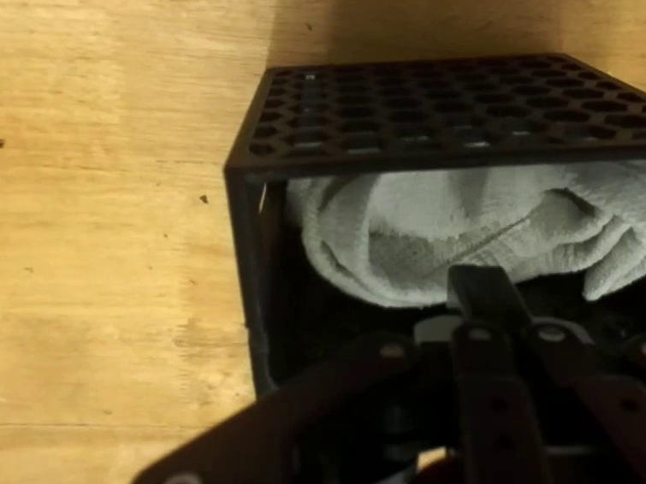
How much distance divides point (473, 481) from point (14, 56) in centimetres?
27.4

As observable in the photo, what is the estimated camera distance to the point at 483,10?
0.27 m

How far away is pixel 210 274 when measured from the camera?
32.7 cm

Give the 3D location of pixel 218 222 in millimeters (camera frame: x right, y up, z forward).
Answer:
(-51, 10, 314)

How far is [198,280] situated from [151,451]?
0.397 feet

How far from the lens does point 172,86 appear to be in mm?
284

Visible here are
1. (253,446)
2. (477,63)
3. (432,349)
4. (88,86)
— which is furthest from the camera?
(88,86)

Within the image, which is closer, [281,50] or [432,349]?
[432,349]

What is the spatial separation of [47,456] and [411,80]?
30.4cm

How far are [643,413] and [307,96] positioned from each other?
169mm

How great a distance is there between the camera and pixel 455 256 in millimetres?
230

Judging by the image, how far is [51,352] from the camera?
349 mm

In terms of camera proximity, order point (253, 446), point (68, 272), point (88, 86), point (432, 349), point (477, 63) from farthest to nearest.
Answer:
point (68, 272), point (88, 86), point (477, 63), point (432, 349), point (253, 446)

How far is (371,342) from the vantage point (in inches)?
4.76

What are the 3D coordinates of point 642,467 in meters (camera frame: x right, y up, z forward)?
(0.042, -0.030, 0.082)

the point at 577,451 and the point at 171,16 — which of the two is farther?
the point at 171,16

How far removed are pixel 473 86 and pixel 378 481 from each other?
158mm

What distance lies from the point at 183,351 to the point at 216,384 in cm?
2.8

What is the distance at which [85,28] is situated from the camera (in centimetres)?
27.3

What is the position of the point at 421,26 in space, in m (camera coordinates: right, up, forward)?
(0.043, 0.095, 0.271)

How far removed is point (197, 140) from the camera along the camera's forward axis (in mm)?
295

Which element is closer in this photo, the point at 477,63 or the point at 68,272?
the point at 477,63

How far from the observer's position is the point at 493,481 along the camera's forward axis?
7.8 cm
